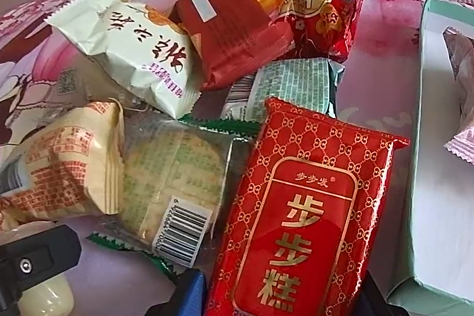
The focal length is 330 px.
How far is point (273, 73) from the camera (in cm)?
16.2
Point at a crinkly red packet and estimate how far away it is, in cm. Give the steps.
Position in the image: (301, 228)
Edge pixels: (223, 239), (361, 280)
Apparent size = sqrt((361 - 223)^2 + (280 - 239)^2) = 144 px
Actual size: about 5.0 cm
Distance from the camera = focal length * actual size / apparent size = 330 * 5.0 / 144 = 11.5 cm
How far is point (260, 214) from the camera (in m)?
0.115
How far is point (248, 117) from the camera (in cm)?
14.3
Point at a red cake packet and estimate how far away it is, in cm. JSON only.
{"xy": [322, 17], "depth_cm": 16.0}
